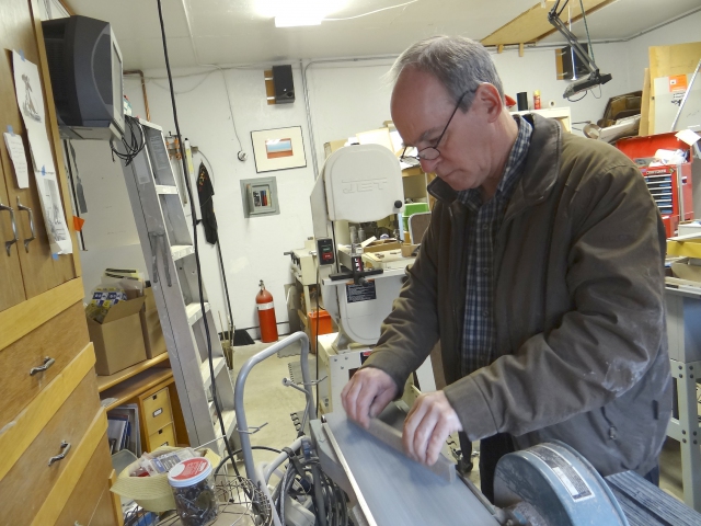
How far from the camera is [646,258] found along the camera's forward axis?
2.42 feet

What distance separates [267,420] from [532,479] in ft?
8.63

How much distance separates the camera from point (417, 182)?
402 centimetres

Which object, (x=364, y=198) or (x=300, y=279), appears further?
(x=300, y=279)

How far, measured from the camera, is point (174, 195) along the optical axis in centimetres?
232

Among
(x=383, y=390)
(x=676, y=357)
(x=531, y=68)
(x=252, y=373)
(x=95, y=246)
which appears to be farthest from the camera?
(x=531, y=68)

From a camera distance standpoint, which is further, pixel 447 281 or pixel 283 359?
pixel 283 359

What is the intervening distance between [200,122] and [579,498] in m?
4.39

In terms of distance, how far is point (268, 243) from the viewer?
454 centimetres

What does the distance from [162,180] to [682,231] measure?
2402 mm

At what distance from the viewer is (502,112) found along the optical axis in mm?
962

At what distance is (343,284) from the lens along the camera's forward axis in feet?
6.55

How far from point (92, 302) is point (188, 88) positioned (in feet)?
9.40

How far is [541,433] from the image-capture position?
86cm

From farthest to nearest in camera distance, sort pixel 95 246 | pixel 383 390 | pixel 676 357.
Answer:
1. pixel 95 246
2. pixel 676 357
3. pixel 383 390

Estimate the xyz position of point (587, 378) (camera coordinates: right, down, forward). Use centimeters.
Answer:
(38, 18, 73)

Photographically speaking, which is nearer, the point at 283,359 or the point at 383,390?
the point at 383,390

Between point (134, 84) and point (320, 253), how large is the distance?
3144 millimetres

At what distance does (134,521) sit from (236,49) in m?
3.56

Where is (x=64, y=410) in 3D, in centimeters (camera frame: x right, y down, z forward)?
(-62, 32, 99)

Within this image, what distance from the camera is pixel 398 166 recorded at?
1.93 m

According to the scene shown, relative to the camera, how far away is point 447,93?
36.2 inches

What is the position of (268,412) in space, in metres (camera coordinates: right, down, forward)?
(-0.55, 1.01, 3.09)
